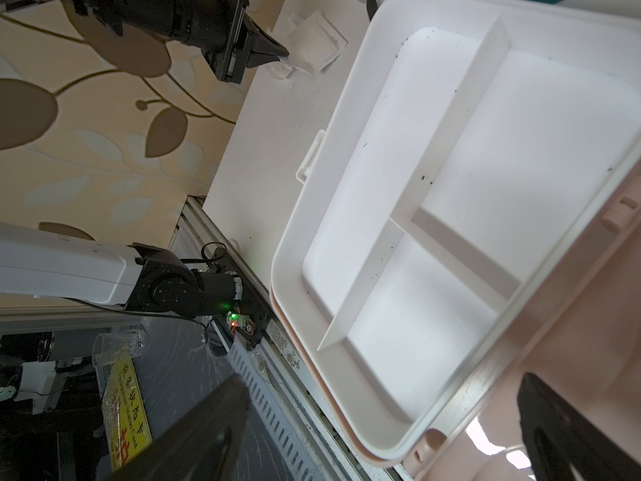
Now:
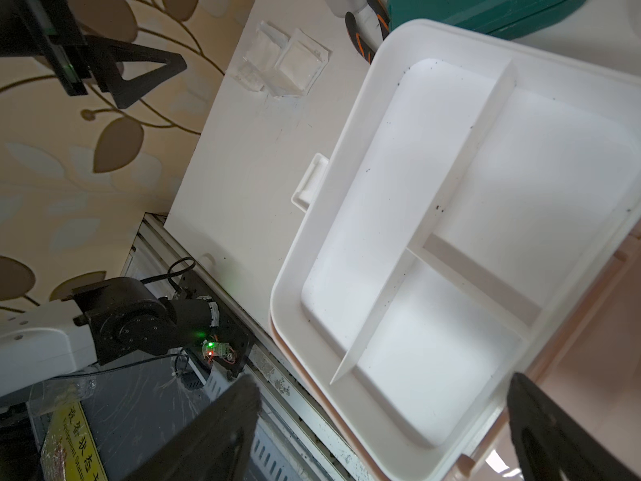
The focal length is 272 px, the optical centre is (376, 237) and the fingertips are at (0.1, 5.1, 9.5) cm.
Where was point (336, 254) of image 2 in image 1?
[334, 229]
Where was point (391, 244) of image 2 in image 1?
[377, 216]
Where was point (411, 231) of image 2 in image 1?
[394, 200]
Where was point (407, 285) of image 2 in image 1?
[395, 259]
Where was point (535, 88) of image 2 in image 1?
[529, 47]
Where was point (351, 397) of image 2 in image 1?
[337, 366]
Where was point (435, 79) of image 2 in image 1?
[432, 49]
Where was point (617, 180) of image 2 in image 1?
[612, 143]
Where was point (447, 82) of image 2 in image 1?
[443, 50]
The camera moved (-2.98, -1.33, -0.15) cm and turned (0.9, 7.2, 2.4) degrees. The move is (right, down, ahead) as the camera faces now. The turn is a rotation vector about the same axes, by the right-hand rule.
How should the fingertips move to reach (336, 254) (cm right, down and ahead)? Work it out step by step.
Same point in image 1: (334, 229)
Lens distortion: small
Corrected for the turn = (334, 229) rotated by (-0.9, -7.2, -2.4) degrees = (298, 236)
Disparity in x = 298 - 336 = -38 px
Pixels from centre = 298 - 376 = -78 px
Depth = (focal length × move right - pixels from centre × move ahead) / disparity = (272 × (-2.98) - (-78) × (-0.15)) / (-38) = (-810.56 - 11.7) / (-38) = -822.26 / (-38) = 21.6 cm
Right of the camera = (x - centre x) × depth / focal length = (336 - 376) × 21.6 / 272 = -3.2 cm
Down from the camera = (y - centre y) × depth / focal length = (254 - 237) × 21.6 / 272 = 1.4 cm
From the fingertips = (right, down, depth) - fingertips = (-3.2, 1.4, 21.6) - (0.1, 5.1, 9.5) = (-3.3, -3.7, 12.1) cm
Would closing now pinch that exact spot? no
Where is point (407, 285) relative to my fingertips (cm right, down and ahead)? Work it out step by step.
Same point in image 1: (395, 259)
Lens distortion: small
Corrected for the turn = (395, 259) rotated by (-0.9, -7.2, -2.4) degrees = (362, 263)
Disparity in x = 362 - 407 = -45 px
Pixels from centre = 362 - 376 = -14 px
Depth = (focal length × move right - pixels from centre × move ahead) / disparity = (272 × (-2.98) - (-14) × (-0.15)) / (-45) = (-810.56 - 2.1) / (-45) = -812.66 / (-45) = 18.1 cm
Right of the camera ≈ 2.0 cm
Down from the camera ≈ 3.0 cm
From the fingertips = (right, down, depth) - fingertips = (2.0, 3.0, 18.1) - (0.1, 5.1, 9.5) = (1.9, -2.1, 8.6) cm
Would closing now pinch that exact spot? no
